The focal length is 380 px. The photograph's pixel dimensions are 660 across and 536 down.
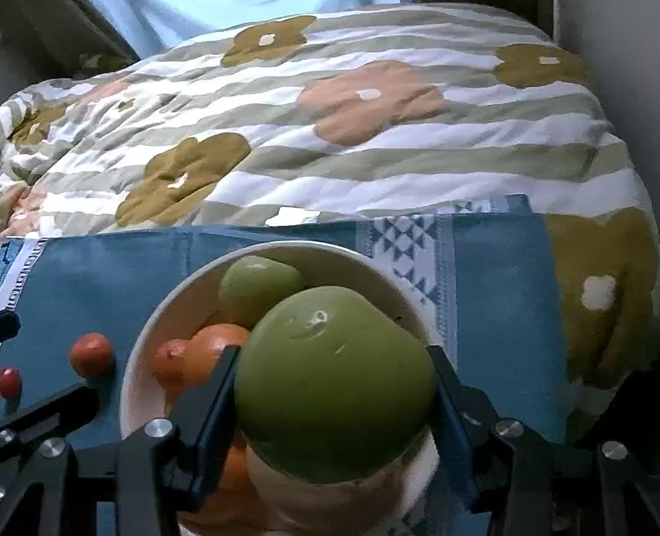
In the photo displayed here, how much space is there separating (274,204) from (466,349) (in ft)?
1.426

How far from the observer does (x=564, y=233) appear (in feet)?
1.423

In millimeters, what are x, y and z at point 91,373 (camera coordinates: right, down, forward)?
(-183, 83, 240)

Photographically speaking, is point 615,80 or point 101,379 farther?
point 615,80

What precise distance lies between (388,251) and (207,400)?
203mm

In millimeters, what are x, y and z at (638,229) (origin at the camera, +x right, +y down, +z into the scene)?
(425, -49, 388)

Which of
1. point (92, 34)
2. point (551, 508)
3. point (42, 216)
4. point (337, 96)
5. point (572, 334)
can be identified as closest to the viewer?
point (551, 508)

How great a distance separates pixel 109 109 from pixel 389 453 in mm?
1178

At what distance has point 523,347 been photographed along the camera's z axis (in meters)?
0.203

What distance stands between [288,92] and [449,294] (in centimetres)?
66.6

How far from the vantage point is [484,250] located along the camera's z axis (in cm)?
24.6

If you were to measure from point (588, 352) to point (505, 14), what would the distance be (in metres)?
1.008

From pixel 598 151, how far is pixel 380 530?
61.6 centimetres

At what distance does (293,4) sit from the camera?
118.0cm

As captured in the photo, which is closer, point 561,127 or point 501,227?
point 501,227

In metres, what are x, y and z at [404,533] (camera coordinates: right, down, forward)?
(0.041, 0.147, 0.167)

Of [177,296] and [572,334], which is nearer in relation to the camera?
[177,296]

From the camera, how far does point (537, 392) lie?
0.186 metres

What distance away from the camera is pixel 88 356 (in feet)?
0.782

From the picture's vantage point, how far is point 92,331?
11.28 inches

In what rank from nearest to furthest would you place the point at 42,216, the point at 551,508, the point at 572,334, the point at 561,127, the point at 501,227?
1. the point at 551,508
2. the point at 501,227
3. the point at 572,334
4. the point at 561,127
5. the point at 42,216

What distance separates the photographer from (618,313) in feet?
1.217

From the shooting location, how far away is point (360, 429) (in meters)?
0.079
